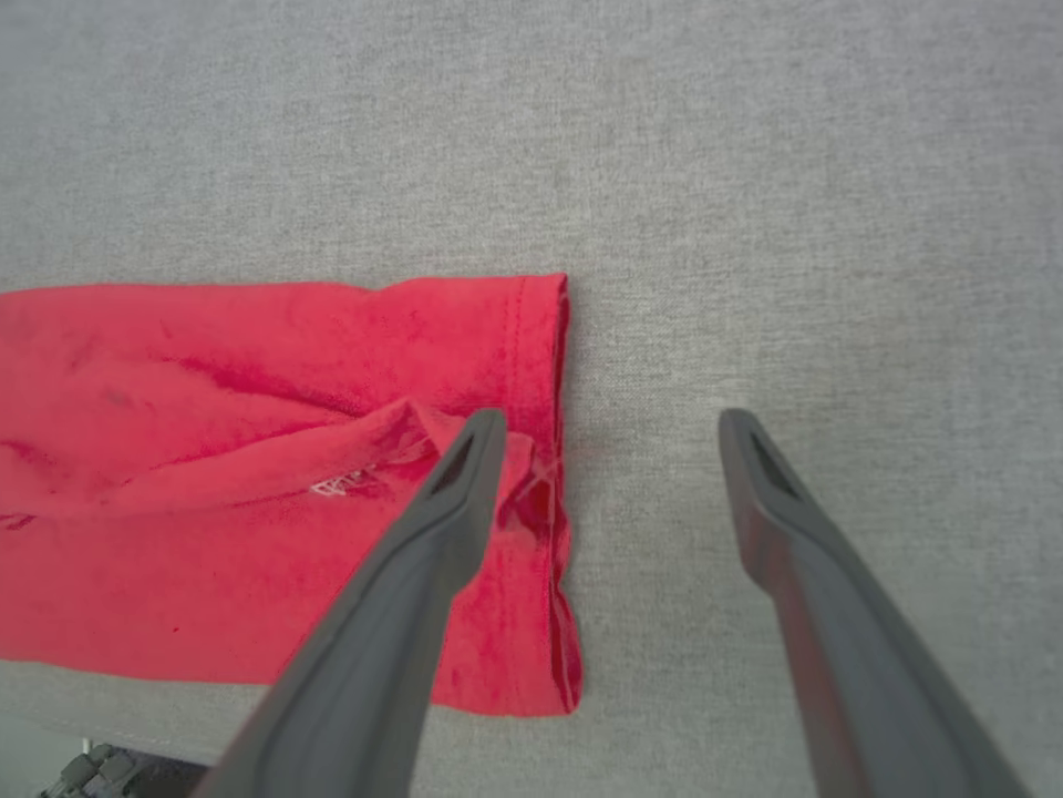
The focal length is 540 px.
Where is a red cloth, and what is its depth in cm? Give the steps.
Position in the image: (133, 417)
Edges: (231, 286), (240, 682)
Size in the image = sqrt((240 - 231)**2 + (682 - 286)**2) = 396 px
Physical size ~ 13.0 cm
Depth = focal length * physical size / size in the image = 540 * 13.0 / 396 = 17.7 cm
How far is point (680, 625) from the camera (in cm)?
15.5
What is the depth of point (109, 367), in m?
0.180
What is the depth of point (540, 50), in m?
0.183
